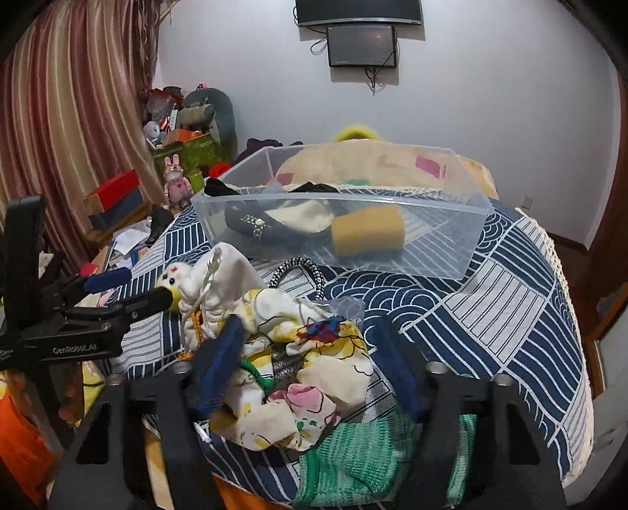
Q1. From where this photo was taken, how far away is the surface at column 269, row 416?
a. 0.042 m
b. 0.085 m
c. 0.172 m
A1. b. 0.085 m

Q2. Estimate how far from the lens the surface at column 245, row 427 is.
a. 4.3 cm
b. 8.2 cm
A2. b. 8.2 cm

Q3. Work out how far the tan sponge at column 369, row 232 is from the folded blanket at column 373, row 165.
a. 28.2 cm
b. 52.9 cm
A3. b. 52.9 cm

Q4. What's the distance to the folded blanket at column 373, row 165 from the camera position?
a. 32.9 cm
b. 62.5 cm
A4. b. 62.5 cm

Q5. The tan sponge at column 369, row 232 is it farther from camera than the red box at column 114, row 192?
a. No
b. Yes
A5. a. No

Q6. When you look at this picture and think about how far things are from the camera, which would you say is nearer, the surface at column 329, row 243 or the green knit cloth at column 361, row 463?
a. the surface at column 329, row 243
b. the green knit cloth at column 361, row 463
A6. b. the green knit cloth at column 361, row 463

